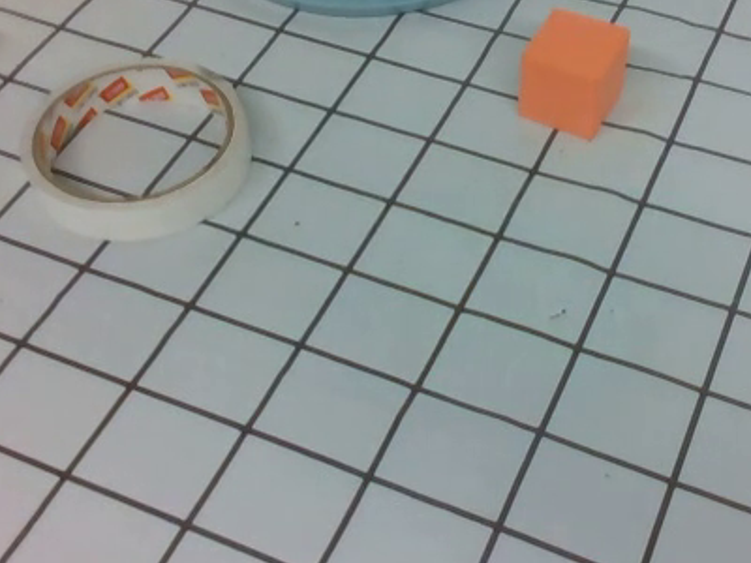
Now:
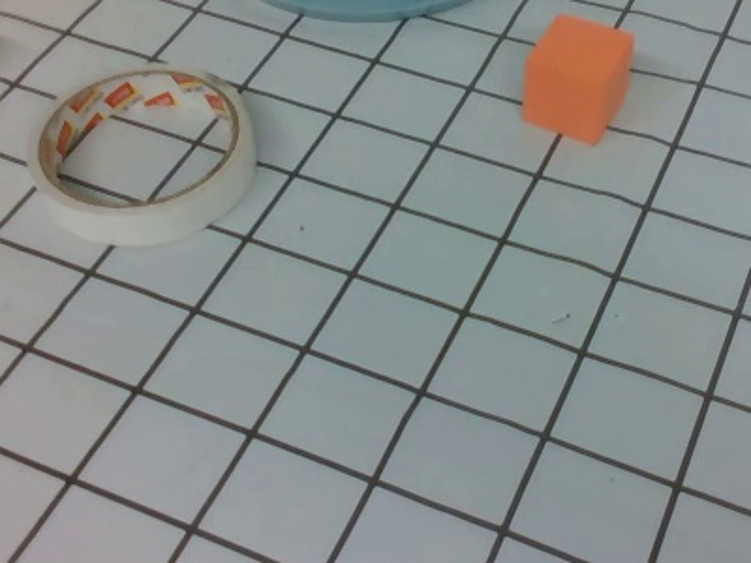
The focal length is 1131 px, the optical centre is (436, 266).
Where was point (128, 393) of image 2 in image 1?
[123, 388]
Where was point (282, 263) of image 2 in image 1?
[277, 259]
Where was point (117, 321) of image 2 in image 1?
[111, 317]
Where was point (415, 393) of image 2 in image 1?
[410, 388]
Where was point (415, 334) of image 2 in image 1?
[410, 330]
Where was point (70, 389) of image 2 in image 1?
[64, 385]
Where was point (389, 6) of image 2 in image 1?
[385, 1]
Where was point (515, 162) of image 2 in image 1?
[511, 157]
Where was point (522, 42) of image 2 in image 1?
[518, 37]
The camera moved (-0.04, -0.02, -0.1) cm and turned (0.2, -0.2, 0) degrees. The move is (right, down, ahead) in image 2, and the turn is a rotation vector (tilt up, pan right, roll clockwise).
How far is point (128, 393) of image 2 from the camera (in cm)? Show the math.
Match in image 1: (123, 388)
Lens distortion: small
With the camera's turn undone = (123, 388) rotated by (-0.2, 0.2, 0) degrees = (127, 392)
Parallax in x = 127 - 128 = -1 px, too small to triangulate
Depth ≈ 41.5 cm
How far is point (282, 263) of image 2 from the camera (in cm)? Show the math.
Match in image 1: (277, 259)
Lens distortion: small
With the camera's turn undone = (277, 259) rotated by (-0.2, 0.2, 0) degrees = (281, 263)
Parallax in x = 281 - 282 = -1 px, too small to triangulate
Depth ≈ 45.3 cm
